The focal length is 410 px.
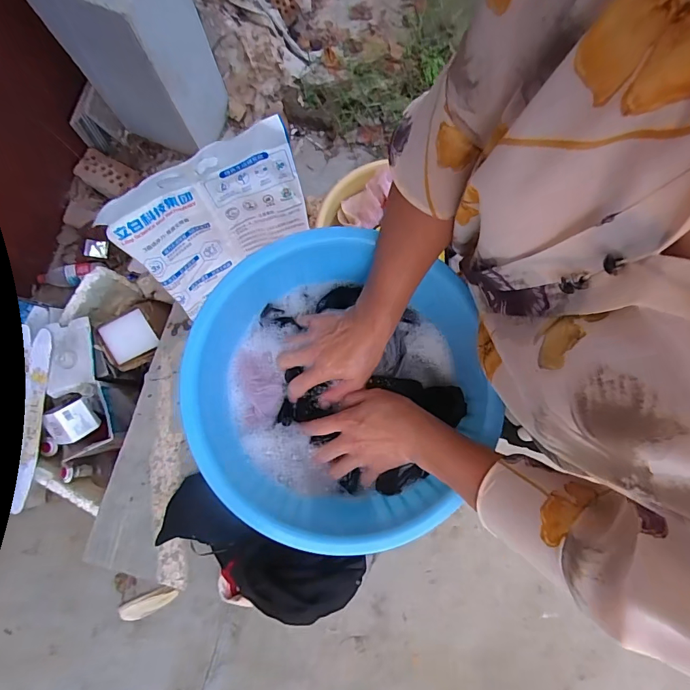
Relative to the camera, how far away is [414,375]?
0.550 m

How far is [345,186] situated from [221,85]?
0.940 m

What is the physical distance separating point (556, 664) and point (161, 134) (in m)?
2.249

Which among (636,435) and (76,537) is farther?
(76,537)

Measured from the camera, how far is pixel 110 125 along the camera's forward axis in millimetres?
1463

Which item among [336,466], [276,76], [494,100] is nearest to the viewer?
[494,100]

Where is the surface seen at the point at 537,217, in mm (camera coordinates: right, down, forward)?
(113, -75, 243)

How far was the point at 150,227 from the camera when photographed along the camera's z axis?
722mm

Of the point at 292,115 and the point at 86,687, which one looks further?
the point at 292,115

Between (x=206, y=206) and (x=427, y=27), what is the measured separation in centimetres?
173.8

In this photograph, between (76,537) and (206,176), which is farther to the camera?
(76,537)

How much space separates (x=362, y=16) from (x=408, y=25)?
0.230 metres

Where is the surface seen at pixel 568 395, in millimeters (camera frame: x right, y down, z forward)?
(128, 29, 237)

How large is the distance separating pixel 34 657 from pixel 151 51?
1.822m

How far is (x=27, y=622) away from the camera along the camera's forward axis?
127.2cm

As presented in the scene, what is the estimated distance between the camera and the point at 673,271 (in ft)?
0.606

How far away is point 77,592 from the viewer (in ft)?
4.297

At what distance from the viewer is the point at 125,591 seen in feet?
4.403

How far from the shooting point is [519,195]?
242mm

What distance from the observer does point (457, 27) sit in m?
1.808

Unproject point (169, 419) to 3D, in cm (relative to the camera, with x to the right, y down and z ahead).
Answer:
(-42.6, 18.2, 100.7)

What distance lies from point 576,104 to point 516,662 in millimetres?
1651

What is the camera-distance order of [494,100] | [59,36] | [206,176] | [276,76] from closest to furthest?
[494,100] < [206,176] < [59,36] < [276,76]
